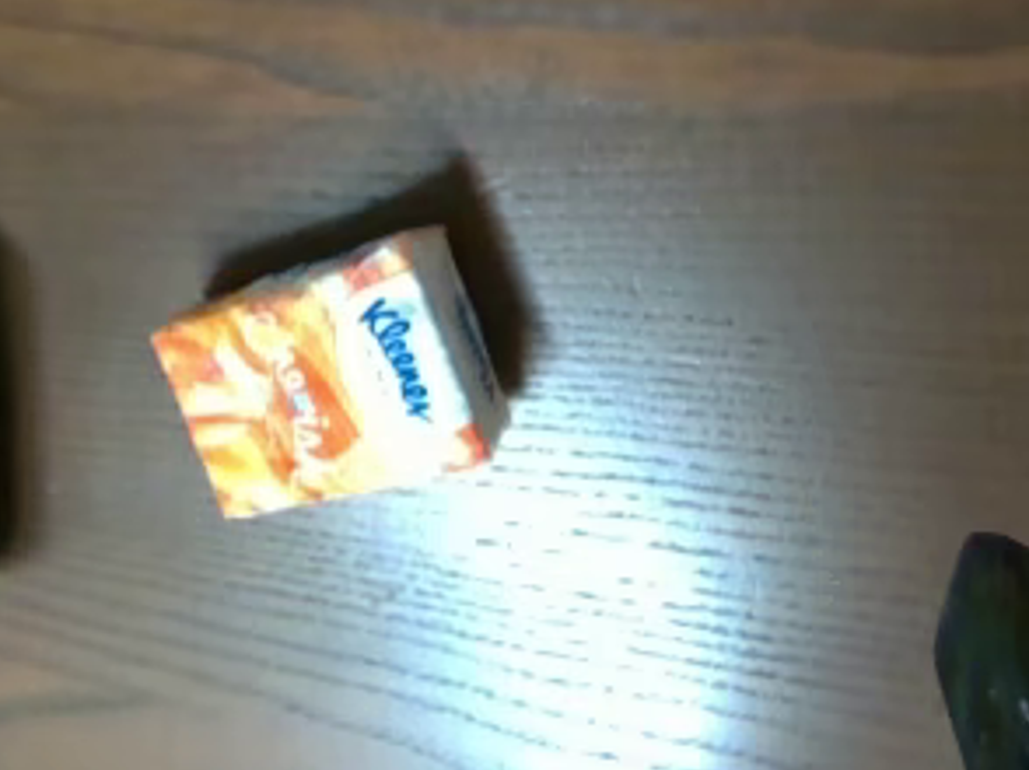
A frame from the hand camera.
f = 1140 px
Q: How about the orange packet at [330, 372], does it exceed 2cm across?
1. Yes 2. No
A: 1. Yes
Q: Please report the distance between the lens and the orange packet at [330, 372].
1. 13cm 2. 50cm 3. 25cm 4. 100cm
A: 3. 25cm
